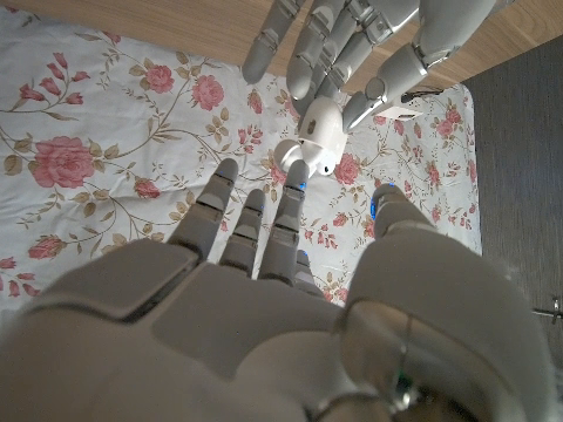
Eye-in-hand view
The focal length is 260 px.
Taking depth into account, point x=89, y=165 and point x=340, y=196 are 53.2 centimetres apart.
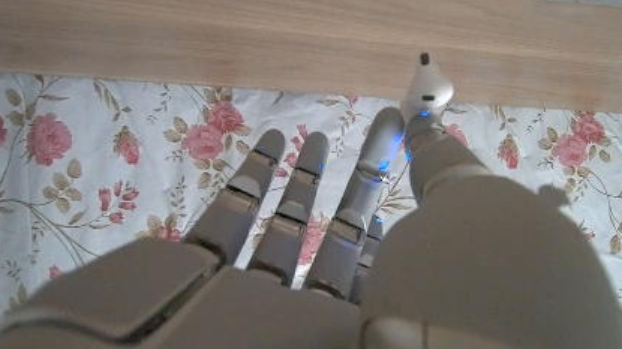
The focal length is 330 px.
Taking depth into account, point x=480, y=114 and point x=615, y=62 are 18.3 centimetres apart.
